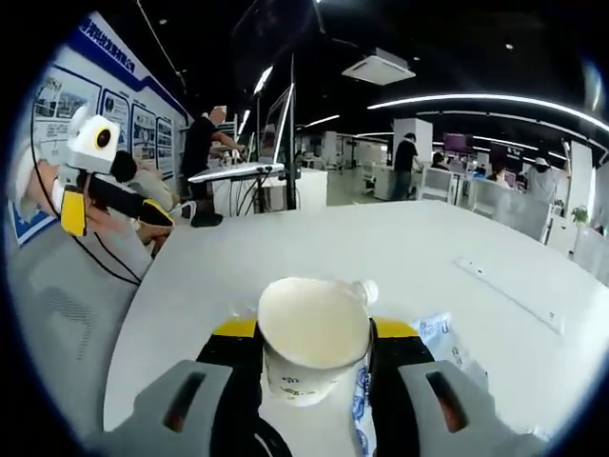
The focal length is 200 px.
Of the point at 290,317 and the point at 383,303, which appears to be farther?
the point at 383,303

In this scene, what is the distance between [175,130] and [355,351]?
473.6cm

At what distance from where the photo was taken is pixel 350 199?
380.2cm

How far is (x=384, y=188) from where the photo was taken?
3800mm

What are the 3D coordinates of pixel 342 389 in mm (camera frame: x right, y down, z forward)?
(24, 137, 133)

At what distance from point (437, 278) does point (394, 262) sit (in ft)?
0.283

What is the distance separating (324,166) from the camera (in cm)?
486.7

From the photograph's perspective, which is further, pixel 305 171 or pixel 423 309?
pixel 305 171

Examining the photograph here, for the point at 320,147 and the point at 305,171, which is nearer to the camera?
the point at 305,171

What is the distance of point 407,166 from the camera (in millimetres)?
3086

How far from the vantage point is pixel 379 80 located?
2656mm

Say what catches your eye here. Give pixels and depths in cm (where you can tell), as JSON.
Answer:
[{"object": "paper cup", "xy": [312, 338], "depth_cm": 8.6}, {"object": "blue wall boards", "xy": [95, 86]}]

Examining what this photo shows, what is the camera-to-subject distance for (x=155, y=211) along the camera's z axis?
0.583ft

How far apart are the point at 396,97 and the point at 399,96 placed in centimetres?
8.4

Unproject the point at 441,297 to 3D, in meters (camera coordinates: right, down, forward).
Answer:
(0.187, 0.097, 0.241)

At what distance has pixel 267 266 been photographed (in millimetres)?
328

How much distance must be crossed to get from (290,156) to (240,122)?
433.1 centimetres

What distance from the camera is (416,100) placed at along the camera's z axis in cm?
333.5
